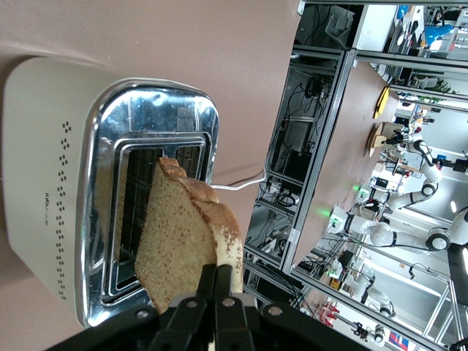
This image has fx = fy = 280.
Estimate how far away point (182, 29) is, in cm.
44.7
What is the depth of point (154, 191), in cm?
24.4
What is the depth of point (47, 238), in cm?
25.2
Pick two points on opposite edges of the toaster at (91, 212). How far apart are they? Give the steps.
Real span ≈ 20.6 cm
Endpoints: (72, 312), (119, 75)
Span in the image = sqrt((119 - 72)^2 + (312 - 75)^2) = 242 px
